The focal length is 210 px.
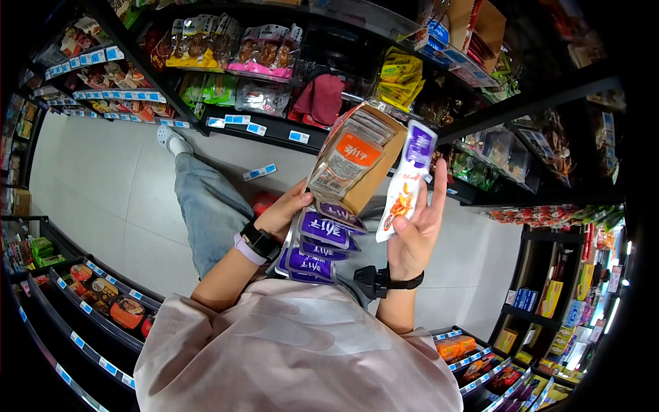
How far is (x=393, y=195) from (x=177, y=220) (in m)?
0.979

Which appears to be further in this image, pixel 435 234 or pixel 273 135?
pixel 273 135

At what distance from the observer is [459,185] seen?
999 mm

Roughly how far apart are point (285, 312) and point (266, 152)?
2.760 ft

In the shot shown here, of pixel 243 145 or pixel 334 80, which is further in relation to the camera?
pixel 243 145

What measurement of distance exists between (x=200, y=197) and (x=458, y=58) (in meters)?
0.638

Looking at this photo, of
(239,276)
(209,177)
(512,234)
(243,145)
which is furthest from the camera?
(512,234)

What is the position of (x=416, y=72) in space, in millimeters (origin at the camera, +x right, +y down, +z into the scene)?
(249, -308, 426)

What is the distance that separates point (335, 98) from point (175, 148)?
753 millimetres

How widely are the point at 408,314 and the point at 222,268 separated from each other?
1.045 feet

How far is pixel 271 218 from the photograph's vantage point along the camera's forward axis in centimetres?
31.2

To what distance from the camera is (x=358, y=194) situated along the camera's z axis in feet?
1.131

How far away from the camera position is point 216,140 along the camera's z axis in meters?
0.935

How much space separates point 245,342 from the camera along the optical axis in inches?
6.69

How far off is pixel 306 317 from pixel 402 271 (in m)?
0.146

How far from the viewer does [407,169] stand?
19.3cm

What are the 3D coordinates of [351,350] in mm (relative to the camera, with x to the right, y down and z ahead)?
(40, 189, 200)

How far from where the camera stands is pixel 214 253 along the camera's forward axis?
1.319 feet

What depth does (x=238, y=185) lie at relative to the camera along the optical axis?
935 millimetres

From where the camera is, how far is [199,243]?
42.2 centimetres

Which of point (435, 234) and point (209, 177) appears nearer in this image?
point (435, 234)

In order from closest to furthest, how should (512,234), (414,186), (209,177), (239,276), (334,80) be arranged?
(414,186) < (239,276) < (334,80) < (209,177) < (512,234)

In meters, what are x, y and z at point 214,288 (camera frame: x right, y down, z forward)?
(-0.163, 0.147, 0.277)
